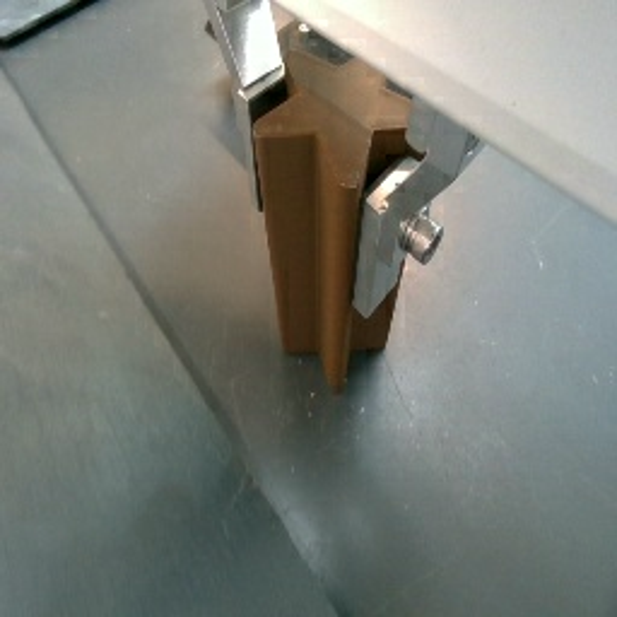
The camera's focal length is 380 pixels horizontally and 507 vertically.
<question>For this image, determine the depth of the spot at pixel (121, 92). (in centimetres) Answer in JSON.</question>
<answer>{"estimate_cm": 29.7}</answer>
<question>Which is closer to where the photo was taken from, the spot at pixel (369, 442) or the spot at pixel (203, 538)? Answer in JSON.</question>
<answer>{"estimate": "spot at pixel (203, 538)"}</answer>
<question>Depth estimate for the spot at pixel (186, 357), please. (in centimetres) Answer in JSON.</question>
<answer>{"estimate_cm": 19.6}</answer>
<question>I need to know: is the spot at pixel (586, 215) nearer the camera than the spot at pixel (230, 116) is? Answer in JSON.</question>
<answer>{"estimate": true}</answer>
<question>Tell me if the spot at pixel (273, 432) is beyond 40cm from the camera. Answer in JSON.</question>
<answer>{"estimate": false}</answer>
<question>what's the real distance the spot at pixel (369, 442) to the spot at pixel (203, 538)
(in centimetres) Answer in JSON.</question>
<answer>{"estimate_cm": 8.0}</answer>
